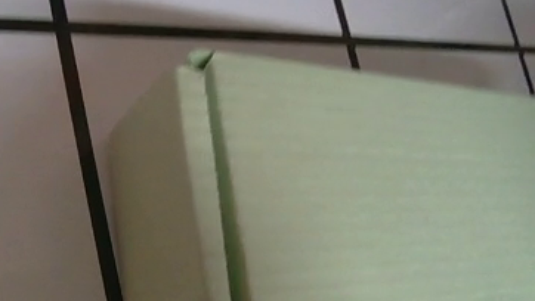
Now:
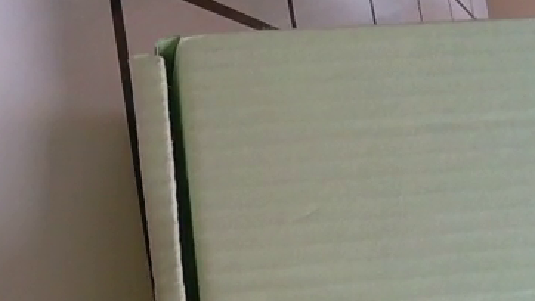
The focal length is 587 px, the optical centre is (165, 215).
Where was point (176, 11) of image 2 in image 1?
[151, 51]
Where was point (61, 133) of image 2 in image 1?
out of view
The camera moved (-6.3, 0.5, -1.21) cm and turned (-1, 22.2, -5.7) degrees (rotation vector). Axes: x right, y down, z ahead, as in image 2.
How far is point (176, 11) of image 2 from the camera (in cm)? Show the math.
In image 1: (151, 51)
Lens distortion: small
With the camera's turn undone = (151, 51) rotated by (1, -22.2, 5.7) degrees = (-72, 13)
Disparity in x = -72 - 176 = -248 px
Pixels from centre = -72 - 165 = -237 px
Depth = (focal length · move right - pixels from centre · move ahead) / disparity = (587 · (-6.3) - (-237) · (-1.21)) / (-248) = (-3698.1 - 286.77) / (-248) = -3984.87 / (-248) = 16.1 cm
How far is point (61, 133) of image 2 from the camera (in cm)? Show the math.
In image 1: out of view, so can't triangulate
Depth ≈ 12.1 cm
